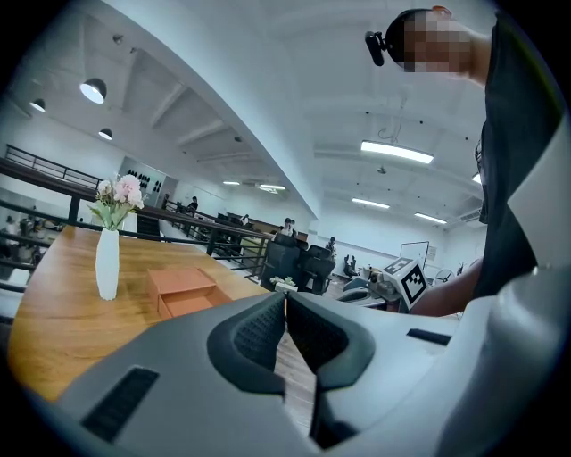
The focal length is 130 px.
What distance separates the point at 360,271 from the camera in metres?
4.859

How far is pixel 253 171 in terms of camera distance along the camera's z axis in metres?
5.479

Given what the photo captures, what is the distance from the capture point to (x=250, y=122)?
144.7 centimetres

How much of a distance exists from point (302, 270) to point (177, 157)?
6478 millimetres

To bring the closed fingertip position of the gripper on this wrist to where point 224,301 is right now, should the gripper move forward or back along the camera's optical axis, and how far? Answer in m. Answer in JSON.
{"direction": "forward", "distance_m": 0.375}

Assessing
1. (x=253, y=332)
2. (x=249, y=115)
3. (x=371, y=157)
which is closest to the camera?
(x=253, y=332)

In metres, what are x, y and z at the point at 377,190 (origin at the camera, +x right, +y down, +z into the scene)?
(3.240, -1.311, 4.136)

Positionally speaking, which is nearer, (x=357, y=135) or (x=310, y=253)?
(x=310, y=253)

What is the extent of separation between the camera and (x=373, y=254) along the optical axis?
4949mm

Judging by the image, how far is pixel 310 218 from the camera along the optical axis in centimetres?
573.6

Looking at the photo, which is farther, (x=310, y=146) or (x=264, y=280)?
(x=310, y=146)

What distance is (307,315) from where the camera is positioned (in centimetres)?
8.1

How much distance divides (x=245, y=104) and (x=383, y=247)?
622.5 cm

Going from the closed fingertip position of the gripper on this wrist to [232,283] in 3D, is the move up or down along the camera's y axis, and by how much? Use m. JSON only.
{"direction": "down", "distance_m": 0.279}

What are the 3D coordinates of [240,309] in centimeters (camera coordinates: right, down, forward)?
(-2.9, 5.2, 7.6)

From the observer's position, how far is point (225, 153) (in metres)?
4.594

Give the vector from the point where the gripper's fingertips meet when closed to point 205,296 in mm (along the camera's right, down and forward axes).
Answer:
(-352, 244, 386)

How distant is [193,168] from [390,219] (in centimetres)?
897.8

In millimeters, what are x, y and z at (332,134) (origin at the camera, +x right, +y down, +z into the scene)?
(1088, -2182, 2697)

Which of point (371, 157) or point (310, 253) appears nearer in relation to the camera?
point (310, 253)

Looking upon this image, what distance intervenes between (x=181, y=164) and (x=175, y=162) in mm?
300

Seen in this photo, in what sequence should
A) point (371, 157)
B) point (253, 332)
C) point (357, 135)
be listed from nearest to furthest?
point (253, 332), point (357, 135), point (371, 157)

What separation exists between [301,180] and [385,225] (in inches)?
170.63

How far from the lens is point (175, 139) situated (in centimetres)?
392.5

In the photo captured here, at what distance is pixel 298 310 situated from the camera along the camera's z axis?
0.090m

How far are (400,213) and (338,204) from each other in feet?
9.103

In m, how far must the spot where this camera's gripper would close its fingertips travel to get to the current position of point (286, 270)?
1.995
